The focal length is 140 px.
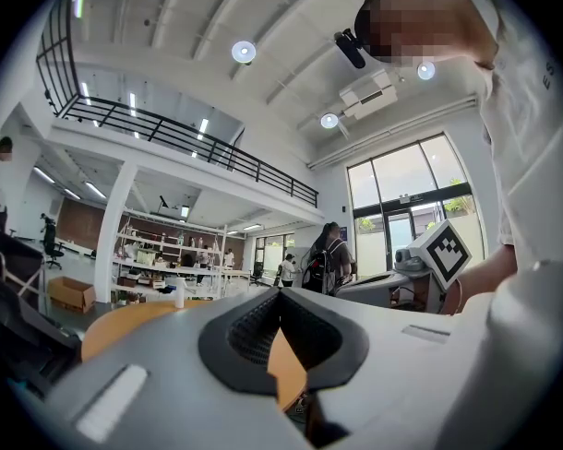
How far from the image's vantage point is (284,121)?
434.0 cm

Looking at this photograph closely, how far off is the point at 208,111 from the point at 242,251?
5.921m

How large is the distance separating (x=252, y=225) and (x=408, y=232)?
5.279 m

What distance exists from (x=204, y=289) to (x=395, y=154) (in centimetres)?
648.9

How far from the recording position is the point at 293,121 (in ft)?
14.173

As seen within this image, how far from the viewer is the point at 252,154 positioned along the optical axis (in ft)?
11.955

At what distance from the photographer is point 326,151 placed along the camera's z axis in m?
4.987

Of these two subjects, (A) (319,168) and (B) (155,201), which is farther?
(A) (319,168)

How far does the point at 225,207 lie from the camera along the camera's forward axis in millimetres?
4161

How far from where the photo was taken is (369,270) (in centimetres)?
357.9

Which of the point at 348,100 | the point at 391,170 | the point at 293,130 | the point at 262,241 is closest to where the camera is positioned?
the point at 348,100

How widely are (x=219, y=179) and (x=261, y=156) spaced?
70.88 inches

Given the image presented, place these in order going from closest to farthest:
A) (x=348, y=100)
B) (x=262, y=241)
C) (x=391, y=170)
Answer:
(x=348, y=100)
(x=391, y=170)
(x=262, y=241)

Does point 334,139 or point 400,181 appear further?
point 334,139

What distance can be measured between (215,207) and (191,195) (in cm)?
87.6

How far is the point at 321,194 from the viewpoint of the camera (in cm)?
513.5

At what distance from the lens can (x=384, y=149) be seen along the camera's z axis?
143.08 inches

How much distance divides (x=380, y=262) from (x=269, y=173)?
4116 mm

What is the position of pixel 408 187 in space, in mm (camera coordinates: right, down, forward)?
(3665, -1062, 3127)

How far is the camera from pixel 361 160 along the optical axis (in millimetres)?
4332

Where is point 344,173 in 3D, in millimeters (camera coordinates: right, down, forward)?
(2271, -1835, 4572)

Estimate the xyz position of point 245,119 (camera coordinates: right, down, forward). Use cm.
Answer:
(-110.3, -320.3, 353.0)

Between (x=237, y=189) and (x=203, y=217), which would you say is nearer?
(x=237, y=189)
